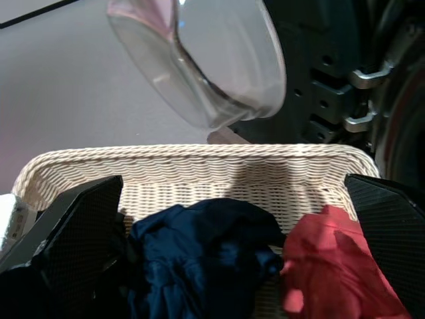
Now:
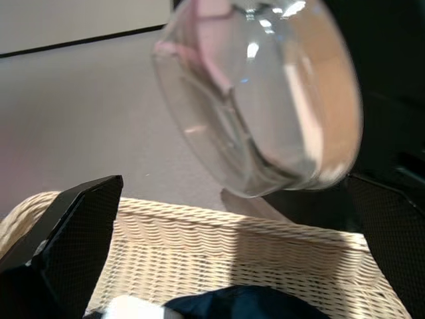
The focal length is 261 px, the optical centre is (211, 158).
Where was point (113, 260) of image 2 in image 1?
hidden
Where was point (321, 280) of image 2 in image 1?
[279, 187]
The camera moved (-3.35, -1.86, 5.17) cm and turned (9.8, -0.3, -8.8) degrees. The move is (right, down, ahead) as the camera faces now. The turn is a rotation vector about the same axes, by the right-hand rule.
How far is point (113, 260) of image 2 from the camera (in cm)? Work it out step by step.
Same point in image 1: hidden, so can't triangulate
Depth ≈ 27.5 cm
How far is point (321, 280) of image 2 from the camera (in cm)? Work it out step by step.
Same point in image 1: (279, 187)
Lens distortion: small
With the camera's turn undone = (279, 187) rotated by (-9.8, 0.3, 8.8) degrees = (274, 244)
Disparity in x = 274 - 321 = -47 px
Pixels from centre = 274 - 211 = 63 px
Depth = (focal length × move right - pixels from centre × move ahead) / disparity = (261 × (-3.35) - 63 × 5.17) / (-47) = (-874.35 - 325.71) / (-47) = -1200.06 / (-47) = 25.5 cm
